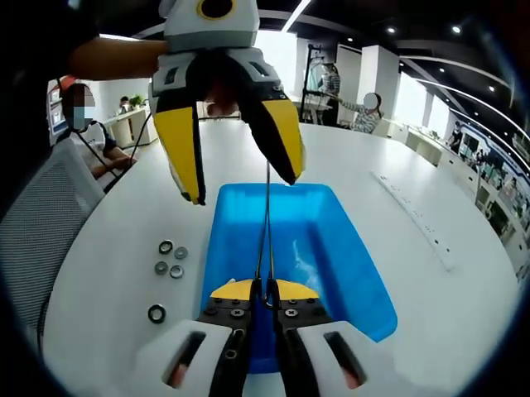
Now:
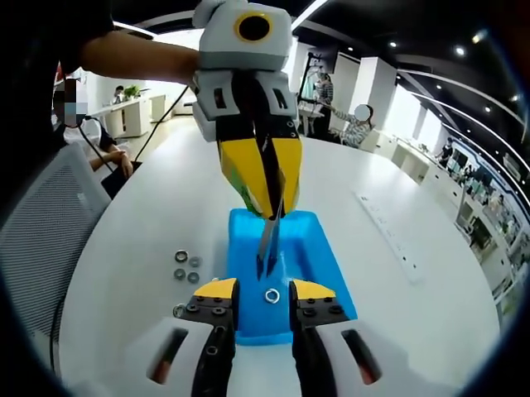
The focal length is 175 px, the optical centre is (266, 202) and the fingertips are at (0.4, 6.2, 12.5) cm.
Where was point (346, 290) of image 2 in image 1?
[379, 279]
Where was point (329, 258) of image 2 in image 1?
[352, 239]
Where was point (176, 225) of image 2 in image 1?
[165, 214]
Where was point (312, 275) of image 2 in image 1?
[330, 264]
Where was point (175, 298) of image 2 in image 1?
[155, 295]
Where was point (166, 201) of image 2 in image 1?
[158, 191]
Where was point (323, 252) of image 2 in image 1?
[344, 233]
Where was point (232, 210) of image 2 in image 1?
[221, 187]
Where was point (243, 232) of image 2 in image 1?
[240, 216]
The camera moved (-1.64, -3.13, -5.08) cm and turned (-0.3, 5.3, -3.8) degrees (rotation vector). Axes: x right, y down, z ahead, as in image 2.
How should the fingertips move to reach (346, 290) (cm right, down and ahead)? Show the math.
Same point in image 1: (379, 279)
Lens distortion: large, but it mostly cancels out here
With the camera's turn undone = (379, 279) rotated by (0.3, -5.3, 3.8) degrees = (352, 280)
Parallax in y = 280 − 290 = -10 px
Pixels from centre = 280 − 202 = 78 px
Depth = (focal length × move down − pixels from centre × move ahead) ÷ parallax = (175 × (-3.13) − 78 × (-5.08)) ÷ (-10) = (-547.75 − (-396.24)) ÷ (-10) = -151.51 ÷ (-10) = 15.2 cm
Right of the camera ≈ 8.4 cm
Down from the camera ≈ 9.2 cm
From the fingertips = (right, down, depth) − fingertips = (8.4, 9.2, 15.2) − (0.4, 6.2, 12.5) = (8.0, 3.0, 2.7) cm
Would closing now pinch that exact spot? no
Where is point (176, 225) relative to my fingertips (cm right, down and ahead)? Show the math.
Same point in image 1: (165, 214)
Lens distortion: too large to triangulate
Depth ≈ 25.3 cm
Right of the camera ≈ -14.3 cm
Down from the camera ≈ 3.7 cm
From the fingertips = (right, down, depth) − fingertips = (-14.3, 3.7, 25.3) − (0.4, 6.2, 12.5) = (-14.7, -2.5, 12.8) cm
Would closing now pinch that exact spot? no
